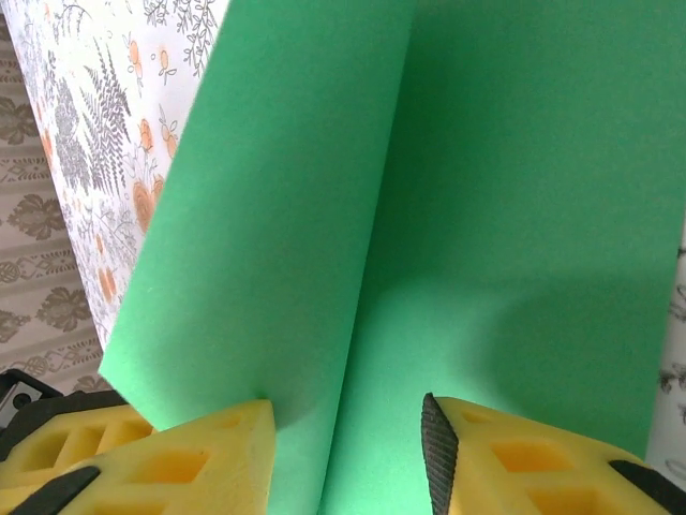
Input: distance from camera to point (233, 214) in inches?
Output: 3.1 inches.
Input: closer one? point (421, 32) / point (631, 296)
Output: Point (631, 296).
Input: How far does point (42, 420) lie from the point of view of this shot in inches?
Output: 4.6 inches.
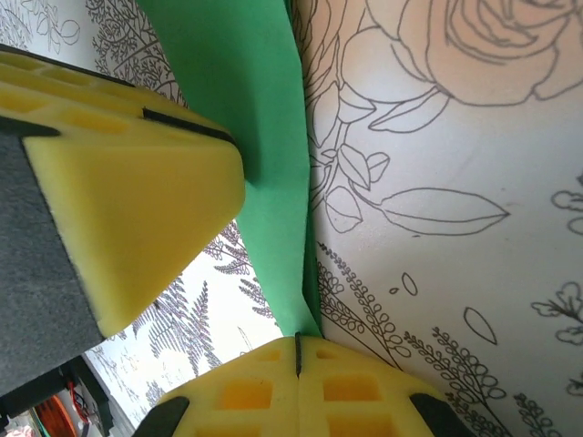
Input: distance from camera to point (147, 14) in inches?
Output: 3.5 inches.
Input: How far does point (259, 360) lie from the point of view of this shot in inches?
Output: 3.0 inches.
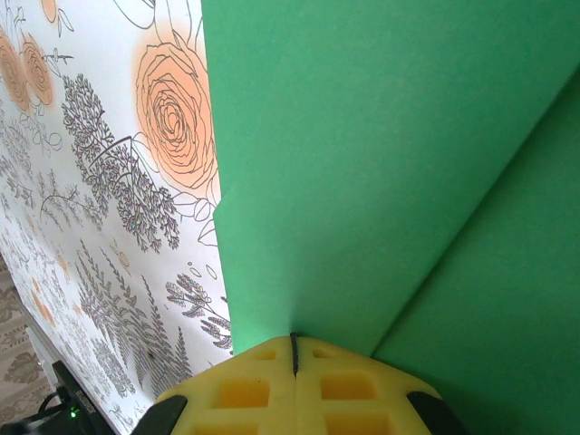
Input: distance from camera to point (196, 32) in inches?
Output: 3.1 inches.
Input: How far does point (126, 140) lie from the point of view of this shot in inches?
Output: 4.7 inches.
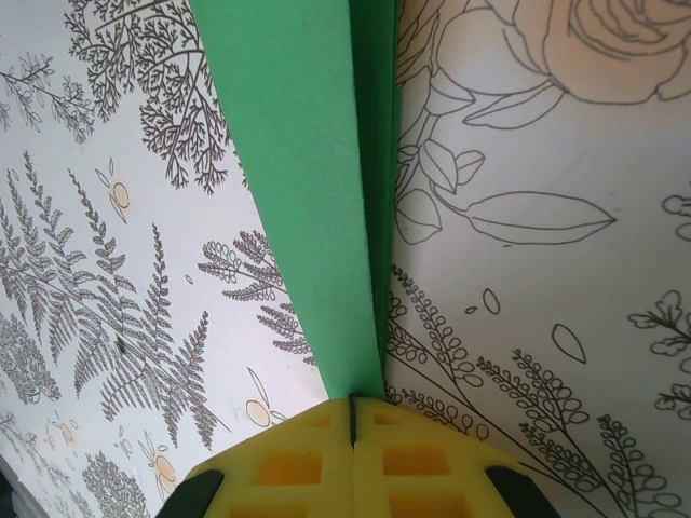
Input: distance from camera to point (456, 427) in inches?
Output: 3.2 inches.
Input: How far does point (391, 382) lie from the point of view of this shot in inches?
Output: 3.4 inches.
